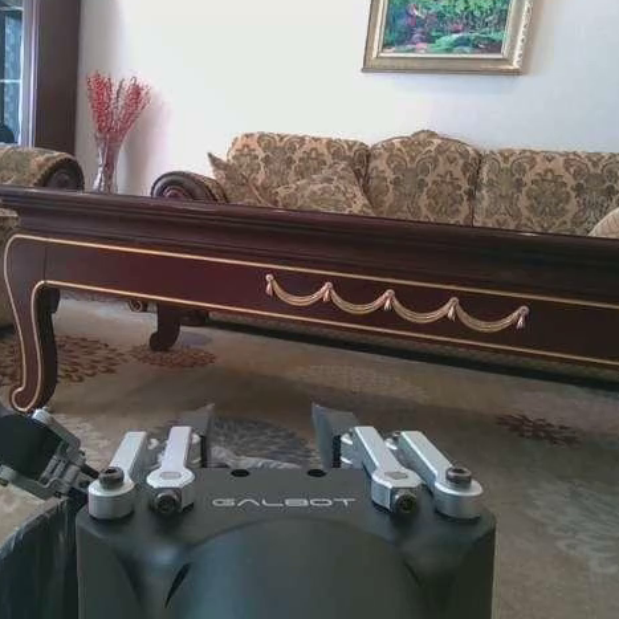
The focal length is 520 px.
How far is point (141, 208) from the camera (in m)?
1.014
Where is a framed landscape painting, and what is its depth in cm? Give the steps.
Pixel: (460, 28)
Edges: (368, 25), (527, 28)
Size in pixels = sqrt((527 - 368)^2 + (28 - 25)^2) = 159 px
True size ≈ 78.7 cm
Depth = focal length * true size / size in pixels = 520 * 78.7 / 159 = 257.4 cm
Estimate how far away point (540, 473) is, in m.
1.127
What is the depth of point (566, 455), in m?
1.244
